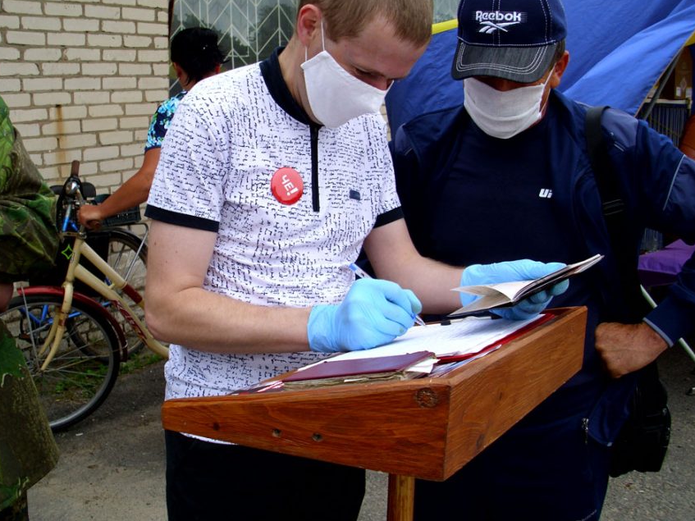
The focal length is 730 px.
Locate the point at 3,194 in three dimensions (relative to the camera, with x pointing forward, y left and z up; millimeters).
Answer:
(1635, 761, 146)

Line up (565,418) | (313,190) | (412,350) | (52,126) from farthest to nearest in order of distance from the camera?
(52,126) → (565,418) → (313,190) → (412,350)

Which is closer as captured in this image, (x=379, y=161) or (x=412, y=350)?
(x=412, y=350)

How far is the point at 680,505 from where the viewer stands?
3.27 m

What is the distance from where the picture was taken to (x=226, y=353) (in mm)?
1326

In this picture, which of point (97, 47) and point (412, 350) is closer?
point (412, 350)

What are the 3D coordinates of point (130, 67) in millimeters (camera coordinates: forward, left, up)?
(4845, 1434, 1278)

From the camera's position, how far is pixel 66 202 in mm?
3774

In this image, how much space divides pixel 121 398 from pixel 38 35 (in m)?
2.21

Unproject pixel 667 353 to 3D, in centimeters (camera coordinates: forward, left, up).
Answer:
(523, -233, -67)

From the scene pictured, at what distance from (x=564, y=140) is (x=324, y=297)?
0.75 meters

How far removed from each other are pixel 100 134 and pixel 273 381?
408cm

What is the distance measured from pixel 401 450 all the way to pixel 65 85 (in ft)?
14.1

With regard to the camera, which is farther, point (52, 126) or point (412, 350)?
point (52, 126)

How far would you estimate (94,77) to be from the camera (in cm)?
468

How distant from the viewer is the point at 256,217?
1.36 metres

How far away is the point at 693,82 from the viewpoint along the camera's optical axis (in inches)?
230

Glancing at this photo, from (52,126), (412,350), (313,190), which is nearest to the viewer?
(412,350)

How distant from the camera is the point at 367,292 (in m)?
1.23

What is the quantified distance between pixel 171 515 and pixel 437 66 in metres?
3.12

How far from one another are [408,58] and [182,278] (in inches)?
23.6

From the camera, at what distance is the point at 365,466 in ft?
3.02

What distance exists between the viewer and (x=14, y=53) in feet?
14.1
